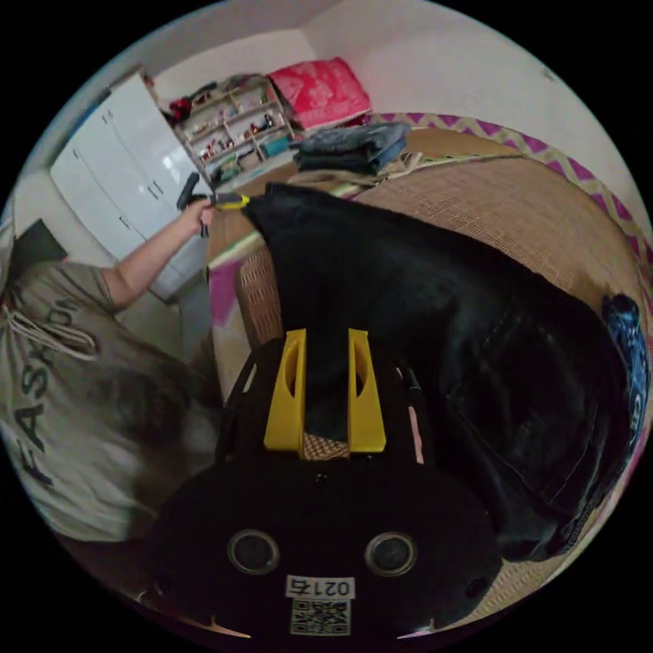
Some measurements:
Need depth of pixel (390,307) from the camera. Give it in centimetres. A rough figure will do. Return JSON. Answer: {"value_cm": 25}
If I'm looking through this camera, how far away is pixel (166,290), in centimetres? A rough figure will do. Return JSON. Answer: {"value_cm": 210}
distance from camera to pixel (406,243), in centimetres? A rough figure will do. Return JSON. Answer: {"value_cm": 31}
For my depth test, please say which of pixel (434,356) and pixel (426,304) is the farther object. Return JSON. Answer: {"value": "pixel (426,304)"}
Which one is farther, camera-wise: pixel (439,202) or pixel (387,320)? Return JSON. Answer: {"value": "pixel (439,202)"}
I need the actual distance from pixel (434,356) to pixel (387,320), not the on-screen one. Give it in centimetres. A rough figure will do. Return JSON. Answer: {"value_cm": 7}
